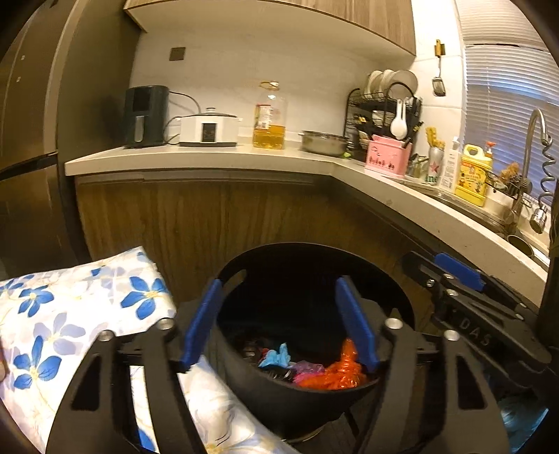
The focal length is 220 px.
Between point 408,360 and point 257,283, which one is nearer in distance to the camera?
point 408,360

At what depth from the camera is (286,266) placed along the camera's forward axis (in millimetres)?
322

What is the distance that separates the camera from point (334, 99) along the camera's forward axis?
44.47 inches

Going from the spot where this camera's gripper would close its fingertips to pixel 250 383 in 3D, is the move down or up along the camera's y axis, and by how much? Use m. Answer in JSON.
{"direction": "down", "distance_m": 0.093}

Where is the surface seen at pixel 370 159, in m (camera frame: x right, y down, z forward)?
(0.339, -0.256, 0.716)

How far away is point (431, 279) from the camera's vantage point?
0.121 metres

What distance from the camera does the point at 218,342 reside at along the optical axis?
0.162 meters

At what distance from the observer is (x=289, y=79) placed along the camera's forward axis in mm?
1030

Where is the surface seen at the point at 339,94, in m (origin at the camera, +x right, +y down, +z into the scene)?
(0.382, -0.835, 1.121)

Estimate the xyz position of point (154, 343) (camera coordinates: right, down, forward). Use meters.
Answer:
(-0.045, 0.042, 0.061)

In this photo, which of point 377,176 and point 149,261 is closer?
point 149,261

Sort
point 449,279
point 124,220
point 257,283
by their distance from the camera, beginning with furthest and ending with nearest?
point 124,220 → point 257,283 → point 449,279

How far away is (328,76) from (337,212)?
94.3 centimetres

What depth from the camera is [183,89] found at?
920 millimetres

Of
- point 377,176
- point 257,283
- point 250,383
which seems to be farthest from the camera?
point 377,176

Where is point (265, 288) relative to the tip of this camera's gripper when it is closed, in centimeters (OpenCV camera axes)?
(-2.0, 5.7, 19.0)

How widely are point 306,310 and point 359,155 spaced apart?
1.052m

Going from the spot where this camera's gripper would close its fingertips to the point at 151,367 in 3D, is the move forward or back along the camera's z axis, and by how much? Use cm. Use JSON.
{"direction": "back", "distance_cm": 8.1}

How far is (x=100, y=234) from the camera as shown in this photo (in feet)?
2.049

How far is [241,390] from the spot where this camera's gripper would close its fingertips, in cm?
13.9

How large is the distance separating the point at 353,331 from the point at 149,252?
2.645ft

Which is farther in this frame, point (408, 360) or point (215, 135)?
point (215, 135)

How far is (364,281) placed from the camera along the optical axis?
29.2 centimetres

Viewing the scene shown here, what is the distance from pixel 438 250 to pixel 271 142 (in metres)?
0.847

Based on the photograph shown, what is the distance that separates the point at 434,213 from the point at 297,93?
1.092 meters

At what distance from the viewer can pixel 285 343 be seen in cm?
38.3

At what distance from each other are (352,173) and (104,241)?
909 millimetres
